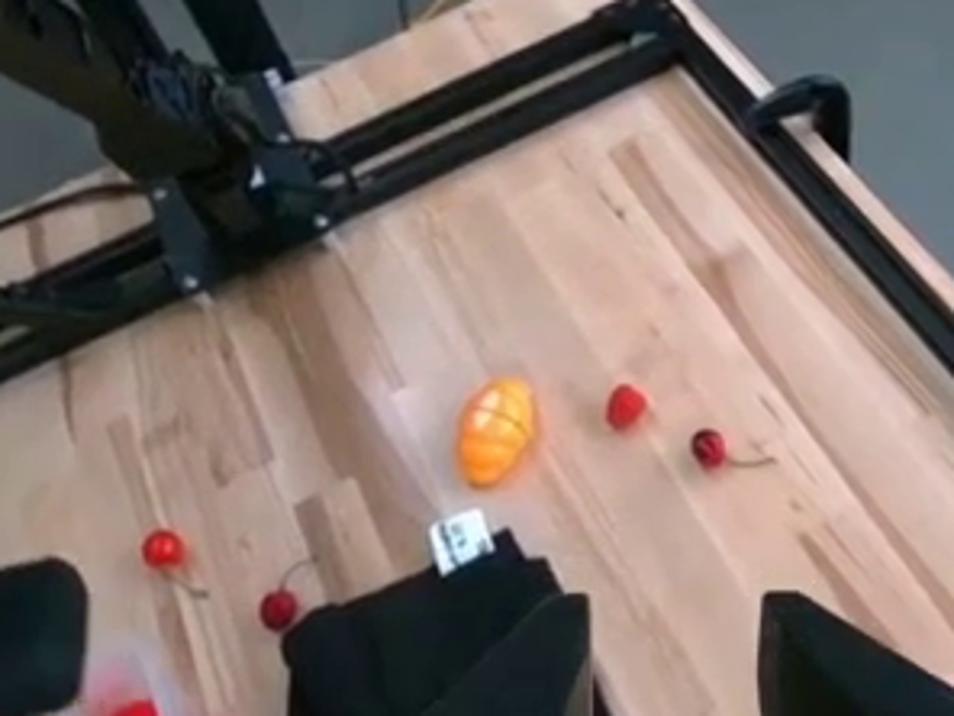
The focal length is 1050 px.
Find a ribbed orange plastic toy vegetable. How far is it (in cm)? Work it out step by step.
Pixel: (497, 420)
Opposite edges: (496, 378), (496, 482)
Apparent size = 482 - 378 = 104 px
Physical size: about 6.6 cm
Depth = focal length * physical size / apparent size = 1050 * 6.6 / 104 = 66.6 cm
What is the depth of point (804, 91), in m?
0.751
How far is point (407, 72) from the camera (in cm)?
87.5
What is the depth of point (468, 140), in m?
0.818
